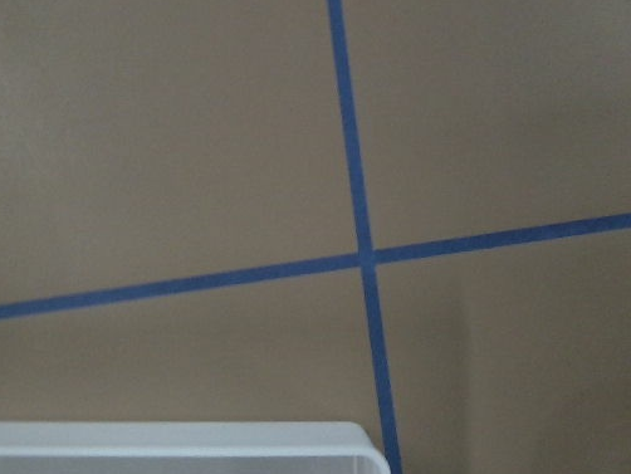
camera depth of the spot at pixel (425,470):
0.397 m
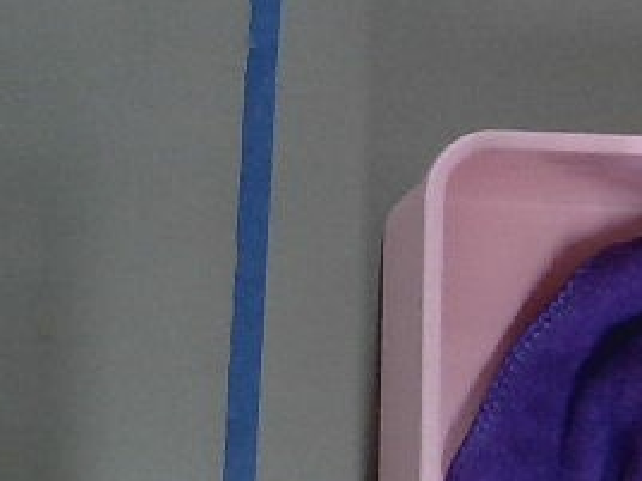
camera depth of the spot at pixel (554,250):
0.353 m
